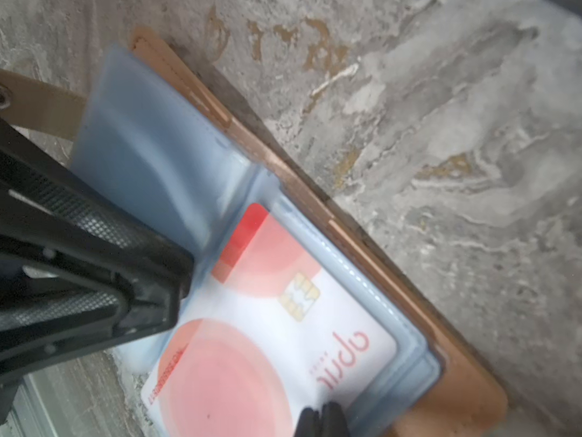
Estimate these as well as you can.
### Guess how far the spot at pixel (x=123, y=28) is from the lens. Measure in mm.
153 millimeters

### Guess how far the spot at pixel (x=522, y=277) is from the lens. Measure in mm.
74 millimeters

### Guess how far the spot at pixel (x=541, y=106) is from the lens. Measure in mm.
70 millimeters

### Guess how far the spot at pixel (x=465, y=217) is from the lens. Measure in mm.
80 millimeters

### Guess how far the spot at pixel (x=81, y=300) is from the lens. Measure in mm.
107 millimeters

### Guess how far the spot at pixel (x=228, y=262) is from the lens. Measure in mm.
112 millimeters

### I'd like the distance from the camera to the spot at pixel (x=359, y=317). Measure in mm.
91 millimeters

